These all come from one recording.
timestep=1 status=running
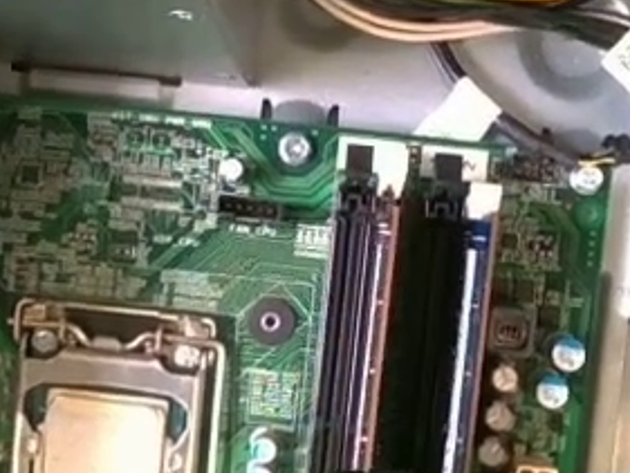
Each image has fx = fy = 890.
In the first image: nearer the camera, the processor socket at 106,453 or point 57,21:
point 57,21
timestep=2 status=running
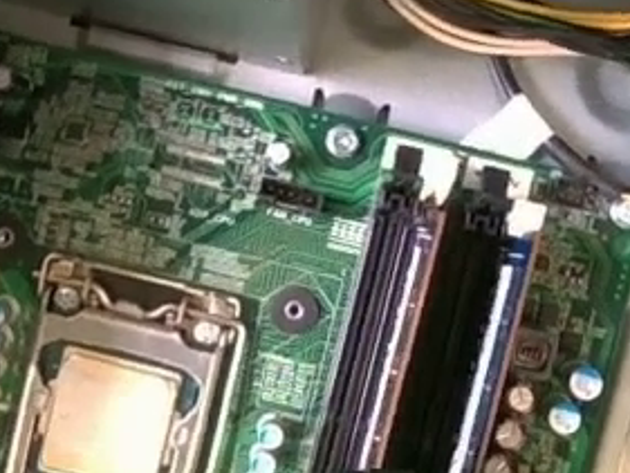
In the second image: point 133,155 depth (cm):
22.2
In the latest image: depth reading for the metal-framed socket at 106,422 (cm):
21.7
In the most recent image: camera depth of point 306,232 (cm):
22.2
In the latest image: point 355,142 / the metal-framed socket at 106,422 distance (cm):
9.3
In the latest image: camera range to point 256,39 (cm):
19.8
